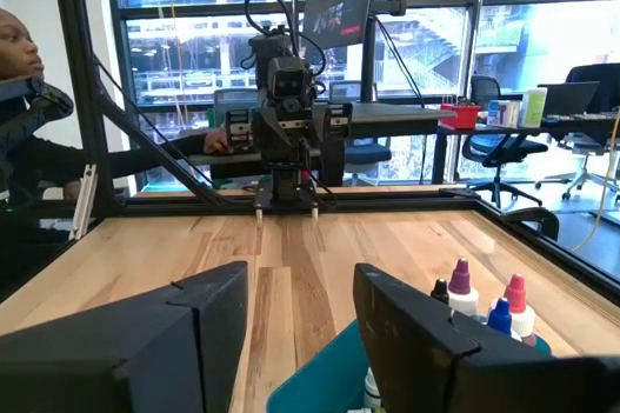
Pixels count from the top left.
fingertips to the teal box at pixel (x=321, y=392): 199 mm.
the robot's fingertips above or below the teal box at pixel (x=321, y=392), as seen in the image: Above.
